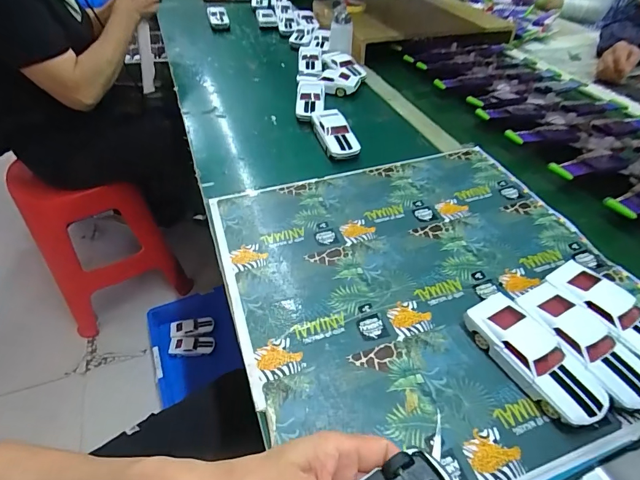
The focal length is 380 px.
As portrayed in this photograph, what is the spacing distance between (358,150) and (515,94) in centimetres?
37.1

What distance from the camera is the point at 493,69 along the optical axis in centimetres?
82.3

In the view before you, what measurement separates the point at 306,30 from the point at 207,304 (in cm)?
87.6

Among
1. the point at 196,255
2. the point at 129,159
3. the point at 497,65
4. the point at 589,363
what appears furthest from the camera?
the point at 196,255

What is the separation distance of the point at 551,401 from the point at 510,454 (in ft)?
0.194

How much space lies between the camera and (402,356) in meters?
0.371

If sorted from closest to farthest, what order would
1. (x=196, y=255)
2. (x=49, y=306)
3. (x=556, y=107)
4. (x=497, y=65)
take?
(x=556, y=107), (x=497, y=65), (x=196, y=255), (x=49, y=306)

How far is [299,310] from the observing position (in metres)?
0.410

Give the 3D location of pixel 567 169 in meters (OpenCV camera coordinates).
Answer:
(0.374, -0.107, 0.567)

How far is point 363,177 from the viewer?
1.937 feet

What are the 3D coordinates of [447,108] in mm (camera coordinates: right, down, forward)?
(275, -283, 811)

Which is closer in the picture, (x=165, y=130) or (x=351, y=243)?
(x=351, y=243)

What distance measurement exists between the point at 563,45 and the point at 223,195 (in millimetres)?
1047

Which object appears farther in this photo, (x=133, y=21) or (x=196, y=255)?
(x=196, y=255)

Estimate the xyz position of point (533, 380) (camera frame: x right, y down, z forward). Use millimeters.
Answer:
(189, 125, 334)

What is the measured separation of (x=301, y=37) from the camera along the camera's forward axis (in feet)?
3.290

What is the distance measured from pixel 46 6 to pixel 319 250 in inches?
31.10

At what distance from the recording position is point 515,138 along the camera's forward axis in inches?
24.00

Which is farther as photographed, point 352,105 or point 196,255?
point 196,255

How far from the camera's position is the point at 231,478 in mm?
230

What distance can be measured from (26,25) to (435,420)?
94.4 cm

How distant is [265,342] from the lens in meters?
0.381

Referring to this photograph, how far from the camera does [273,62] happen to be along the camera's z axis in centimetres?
94.5
